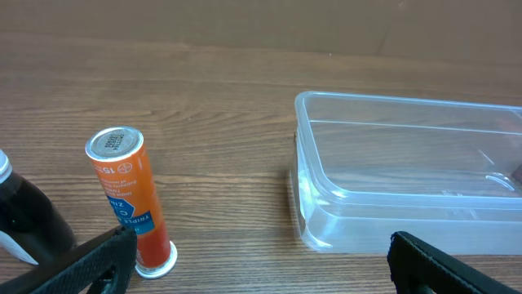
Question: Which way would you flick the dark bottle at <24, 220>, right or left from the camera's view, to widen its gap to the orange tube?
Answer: left

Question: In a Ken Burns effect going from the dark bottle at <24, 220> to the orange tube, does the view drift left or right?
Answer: right

